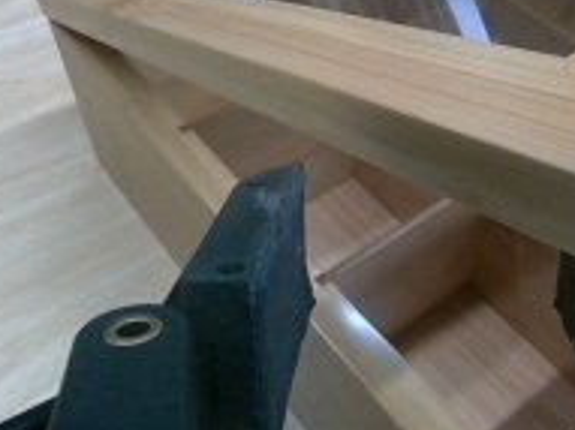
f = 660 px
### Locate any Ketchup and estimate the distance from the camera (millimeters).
I'd need a view that shows the Ketchup, and this one doesn't.

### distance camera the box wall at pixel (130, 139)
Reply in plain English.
Roughly 229mm.

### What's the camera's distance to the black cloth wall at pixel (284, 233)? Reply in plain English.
There isn't a black cloth wall in this view.

